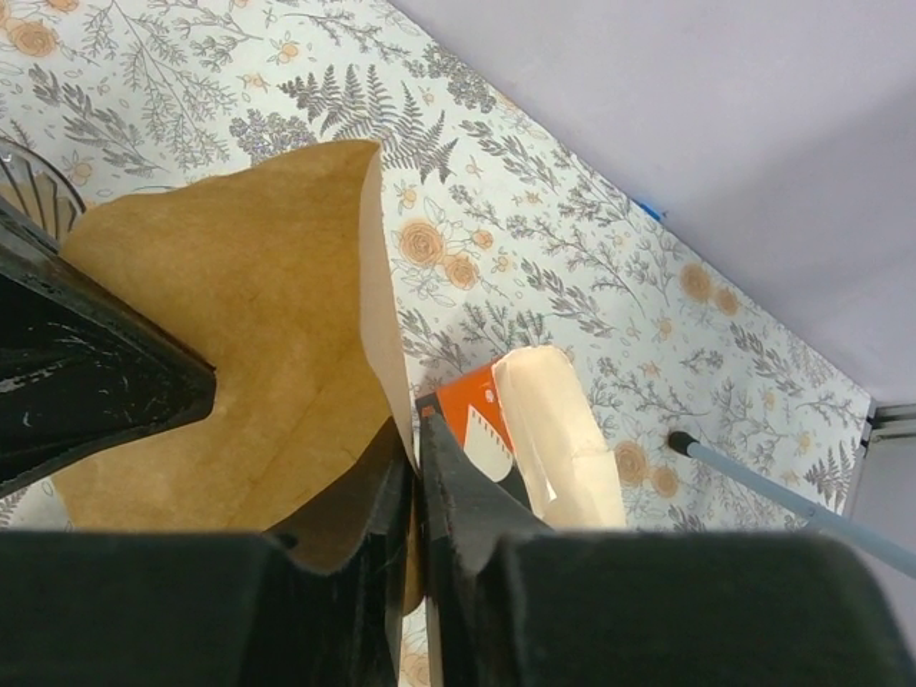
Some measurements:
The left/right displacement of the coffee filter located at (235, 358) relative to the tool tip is 4.2 centimeters to the left.
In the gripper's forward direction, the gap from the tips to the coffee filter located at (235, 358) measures 1.1 centimeters.
